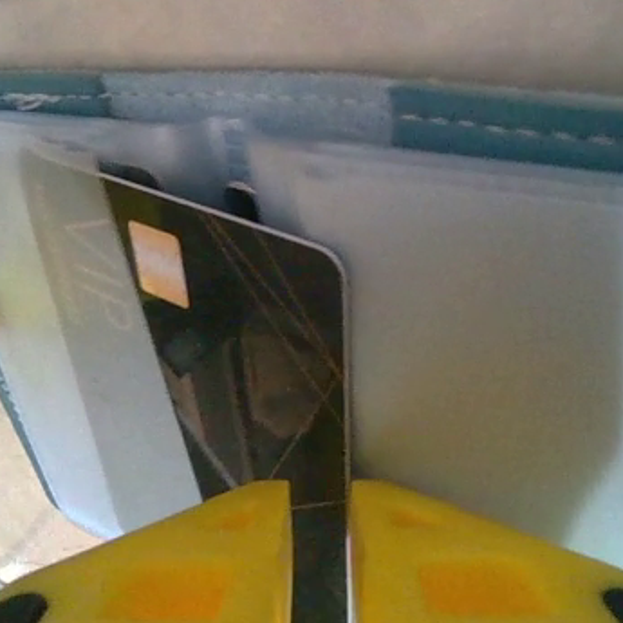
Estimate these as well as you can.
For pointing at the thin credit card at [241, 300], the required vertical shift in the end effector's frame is up.
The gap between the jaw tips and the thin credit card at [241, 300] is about 3 cm.
